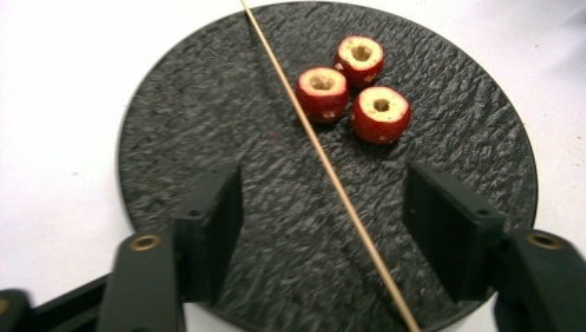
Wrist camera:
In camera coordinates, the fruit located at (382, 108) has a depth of 16 cm.
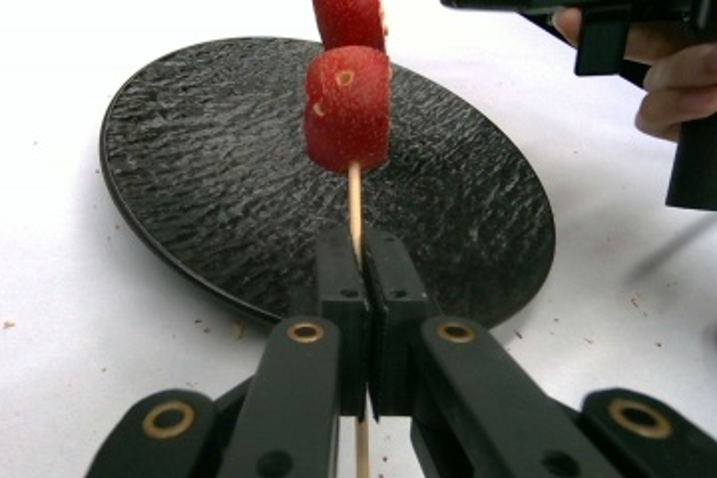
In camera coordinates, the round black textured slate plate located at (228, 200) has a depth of 18 cm.
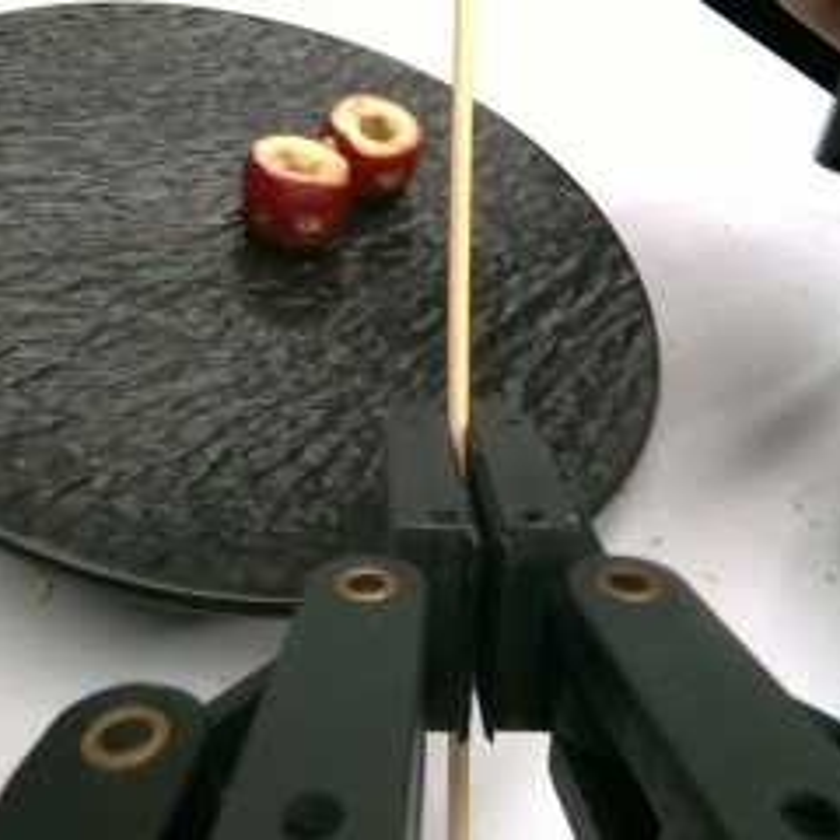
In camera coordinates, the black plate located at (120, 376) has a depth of 16 cm.
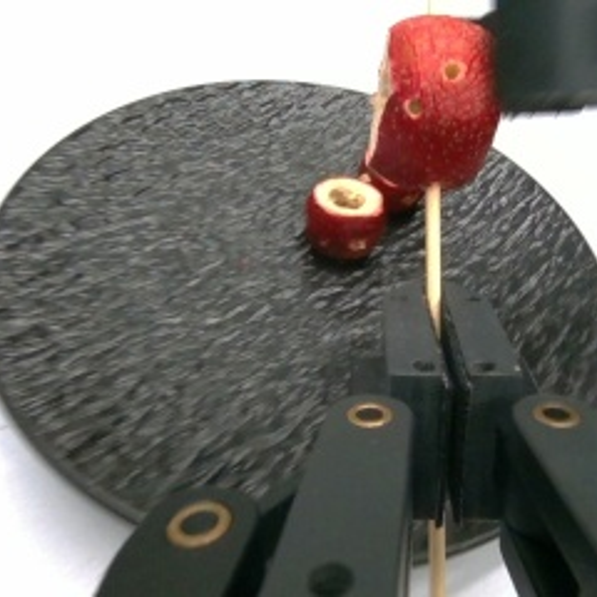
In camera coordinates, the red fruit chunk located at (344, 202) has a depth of 20 cm.
